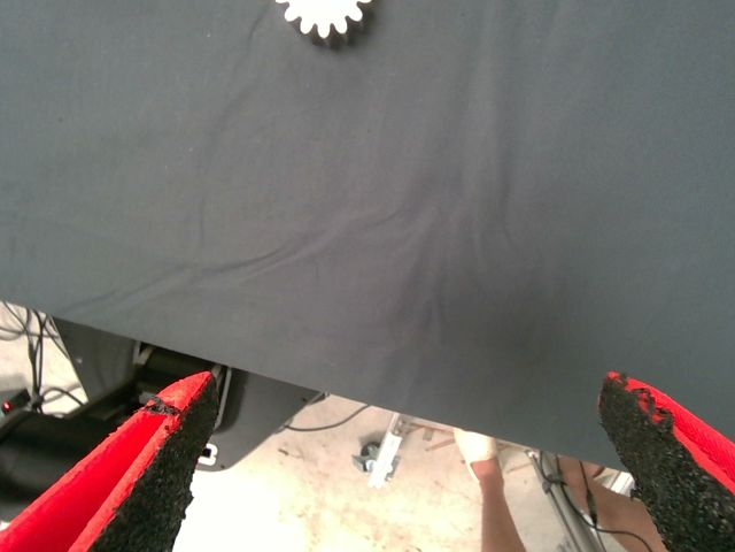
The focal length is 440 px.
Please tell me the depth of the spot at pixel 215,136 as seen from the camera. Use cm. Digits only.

27.8

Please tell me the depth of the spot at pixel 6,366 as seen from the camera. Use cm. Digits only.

127.4

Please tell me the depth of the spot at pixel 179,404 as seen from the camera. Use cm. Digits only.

8.2

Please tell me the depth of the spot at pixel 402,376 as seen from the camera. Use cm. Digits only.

32.2

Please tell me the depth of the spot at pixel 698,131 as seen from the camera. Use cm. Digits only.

27.3

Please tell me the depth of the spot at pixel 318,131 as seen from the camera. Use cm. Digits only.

27.6

